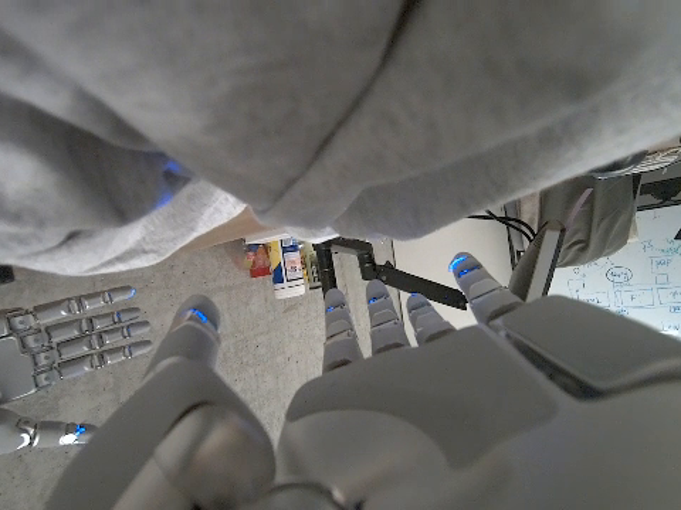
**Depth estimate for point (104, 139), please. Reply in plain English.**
Point (104, 139) sits about 2.7 inches away.

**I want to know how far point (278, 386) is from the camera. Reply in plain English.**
49.0 inches.

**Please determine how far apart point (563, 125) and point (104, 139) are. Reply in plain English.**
About 3.8 inches apart.

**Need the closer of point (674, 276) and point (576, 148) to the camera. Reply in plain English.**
Point (576, 148).

